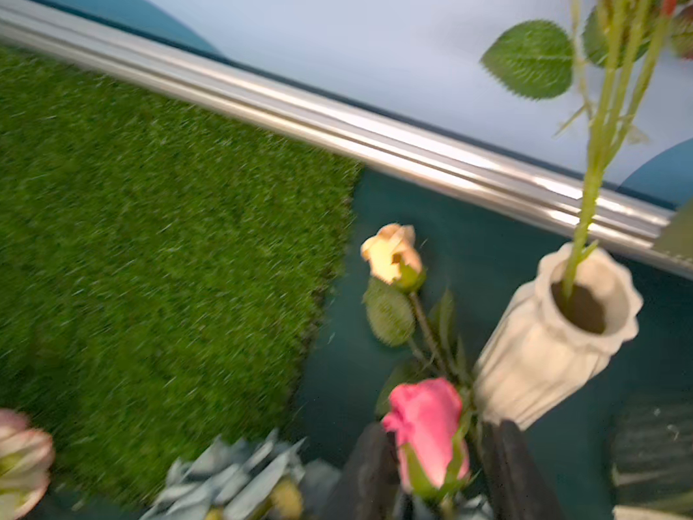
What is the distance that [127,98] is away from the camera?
1.626 ft

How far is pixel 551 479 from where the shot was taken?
0.323 metres

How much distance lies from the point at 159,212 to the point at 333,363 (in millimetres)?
207

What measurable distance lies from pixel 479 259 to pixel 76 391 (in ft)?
1.086

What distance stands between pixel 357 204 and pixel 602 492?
305 mm

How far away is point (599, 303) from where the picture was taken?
21.1 cm

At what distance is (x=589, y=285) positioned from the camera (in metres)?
0.213

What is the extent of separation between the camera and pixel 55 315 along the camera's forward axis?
39.7 centimetres

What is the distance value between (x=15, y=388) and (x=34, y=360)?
0.019 m

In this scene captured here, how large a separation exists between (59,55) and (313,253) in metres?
0.321

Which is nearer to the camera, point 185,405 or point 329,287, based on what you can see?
point 185,405

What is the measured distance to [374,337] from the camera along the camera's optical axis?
37.8 cm

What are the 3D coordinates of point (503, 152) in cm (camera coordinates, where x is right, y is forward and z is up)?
(13.9, 36.2, 8.9)

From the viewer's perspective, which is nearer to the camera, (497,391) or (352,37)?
(497,391)

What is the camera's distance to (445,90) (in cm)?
34.6

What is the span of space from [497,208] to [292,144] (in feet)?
0.714

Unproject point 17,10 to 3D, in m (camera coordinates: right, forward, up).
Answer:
(-0.321, 0.485, 0.235)

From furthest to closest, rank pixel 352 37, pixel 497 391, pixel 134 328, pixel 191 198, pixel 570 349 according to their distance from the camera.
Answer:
pixel 191 198 → pixel 134 328 → pixel 352 37 → pixel 497 391 → pixel 570 349

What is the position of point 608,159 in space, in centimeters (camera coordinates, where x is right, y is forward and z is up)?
(11.0, 16.4, 3.9)

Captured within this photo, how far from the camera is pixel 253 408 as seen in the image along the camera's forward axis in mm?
353

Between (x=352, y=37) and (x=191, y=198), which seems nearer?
(x=352, y=37)

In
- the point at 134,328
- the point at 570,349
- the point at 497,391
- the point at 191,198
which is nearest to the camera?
the point at 570,349

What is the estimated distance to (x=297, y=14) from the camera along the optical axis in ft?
1.195
